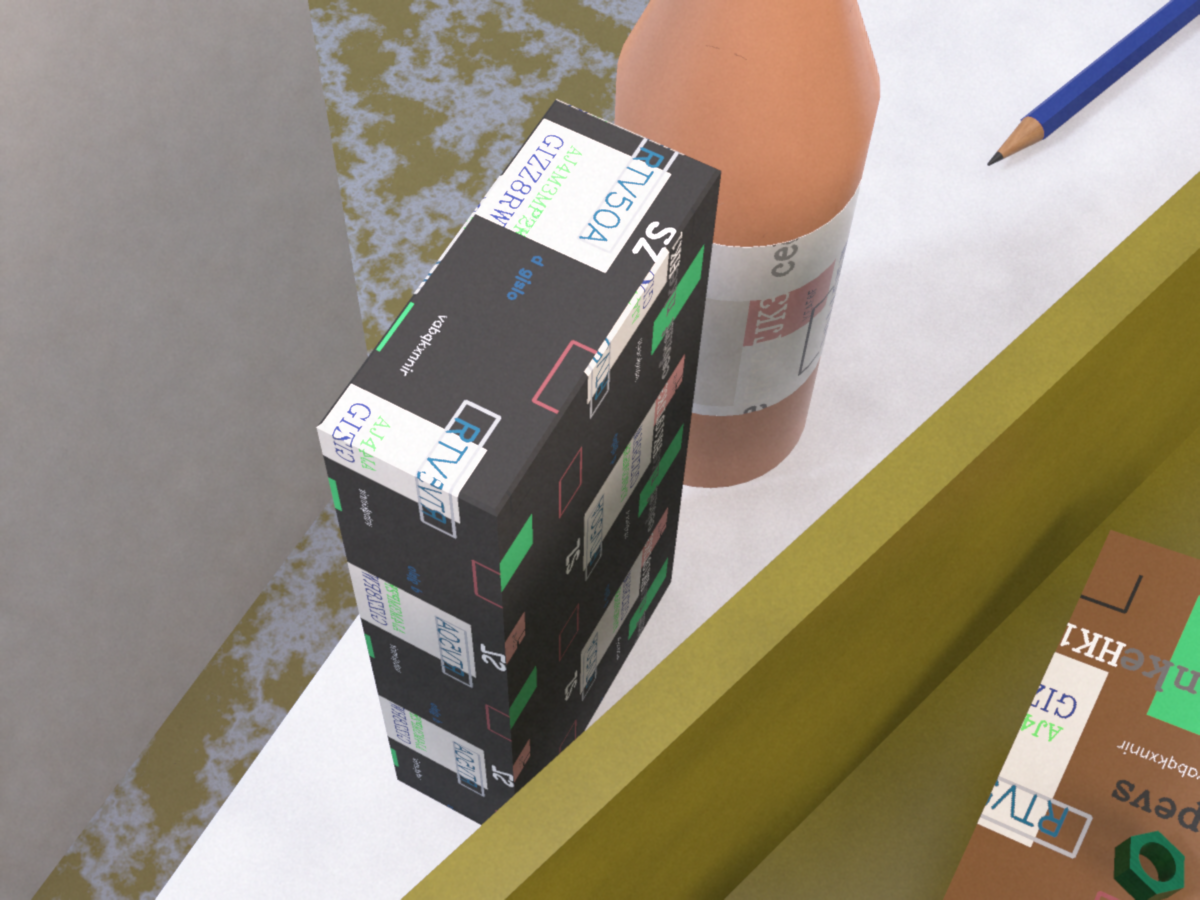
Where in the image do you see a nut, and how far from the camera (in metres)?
(1158, 857), 0.386 metres

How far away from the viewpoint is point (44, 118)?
854 millimetres

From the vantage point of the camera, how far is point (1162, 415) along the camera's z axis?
0.46m

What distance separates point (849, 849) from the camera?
1.507ft

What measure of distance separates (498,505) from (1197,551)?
0.889 ft

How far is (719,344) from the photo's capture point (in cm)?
45.0

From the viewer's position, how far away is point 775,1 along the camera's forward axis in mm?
366

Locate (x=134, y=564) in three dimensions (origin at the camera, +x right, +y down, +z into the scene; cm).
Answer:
(-29.8, 7.3, 115.6)

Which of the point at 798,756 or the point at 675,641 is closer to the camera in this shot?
the point at 798,756

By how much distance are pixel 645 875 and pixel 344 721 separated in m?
0.14

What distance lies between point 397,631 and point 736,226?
0.12 meters

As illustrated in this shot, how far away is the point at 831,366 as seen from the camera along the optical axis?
0.54 meters

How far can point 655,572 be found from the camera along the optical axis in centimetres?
46.9

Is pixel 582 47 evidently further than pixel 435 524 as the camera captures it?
Yes

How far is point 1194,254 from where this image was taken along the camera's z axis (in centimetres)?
34.9

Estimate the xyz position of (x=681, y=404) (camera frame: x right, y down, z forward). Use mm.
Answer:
(18, -10, 405)

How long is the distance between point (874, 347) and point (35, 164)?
1.610 feet
